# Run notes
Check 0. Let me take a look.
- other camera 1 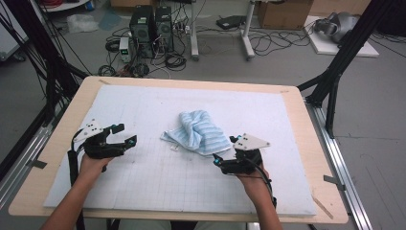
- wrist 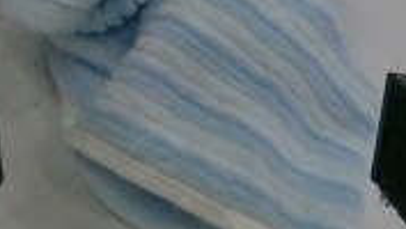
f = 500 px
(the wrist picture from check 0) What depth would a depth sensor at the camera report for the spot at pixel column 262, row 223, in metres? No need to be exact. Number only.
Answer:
0.17
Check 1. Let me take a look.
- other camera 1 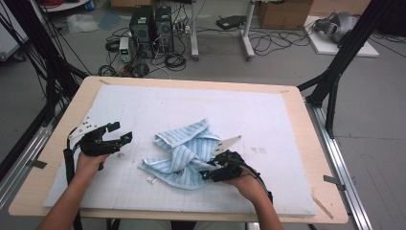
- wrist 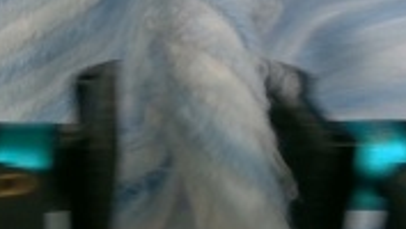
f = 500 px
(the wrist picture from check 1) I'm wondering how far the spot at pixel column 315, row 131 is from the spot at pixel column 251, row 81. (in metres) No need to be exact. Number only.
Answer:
0.02
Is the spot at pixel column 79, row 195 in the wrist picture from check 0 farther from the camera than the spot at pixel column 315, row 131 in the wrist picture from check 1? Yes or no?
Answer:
Yes.
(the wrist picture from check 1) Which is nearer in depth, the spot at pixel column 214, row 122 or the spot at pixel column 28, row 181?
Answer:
spot at pixel column 28, row 181
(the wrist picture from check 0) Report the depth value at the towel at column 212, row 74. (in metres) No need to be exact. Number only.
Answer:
0.17
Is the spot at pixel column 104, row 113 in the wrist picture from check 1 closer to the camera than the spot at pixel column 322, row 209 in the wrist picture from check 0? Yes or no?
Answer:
Yes.
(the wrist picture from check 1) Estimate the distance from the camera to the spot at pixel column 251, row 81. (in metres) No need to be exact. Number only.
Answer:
0.09
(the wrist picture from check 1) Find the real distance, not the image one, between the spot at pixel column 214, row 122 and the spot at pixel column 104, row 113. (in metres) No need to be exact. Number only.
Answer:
0.02
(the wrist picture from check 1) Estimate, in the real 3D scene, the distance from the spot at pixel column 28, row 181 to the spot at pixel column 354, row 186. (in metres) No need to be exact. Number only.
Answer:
0.05
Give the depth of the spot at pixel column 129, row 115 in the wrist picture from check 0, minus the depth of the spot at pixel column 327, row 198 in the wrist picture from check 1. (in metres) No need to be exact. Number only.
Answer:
0.08
